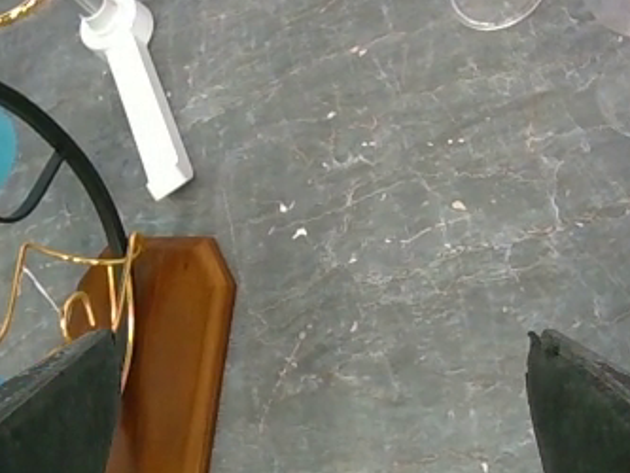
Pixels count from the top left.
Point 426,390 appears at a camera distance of 44 centimetres.
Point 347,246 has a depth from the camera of 49 centimetres.
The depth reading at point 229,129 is 57 centimetres.
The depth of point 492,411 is 42 centimetres.
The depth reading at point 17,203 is 64 centimetres.
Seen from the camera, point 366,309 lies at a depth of 47 centimetres.
